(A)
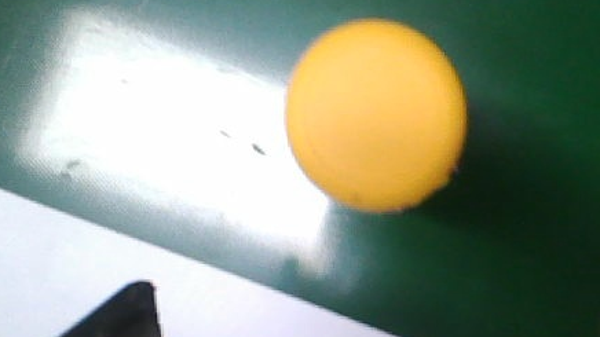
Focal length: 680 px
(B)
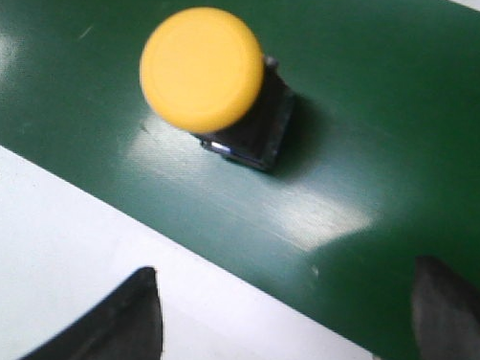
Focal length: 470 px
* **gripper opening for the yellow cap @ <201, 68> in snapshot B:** 3.4 cm
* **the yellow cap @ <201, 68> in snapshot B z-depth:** 12.6 cm
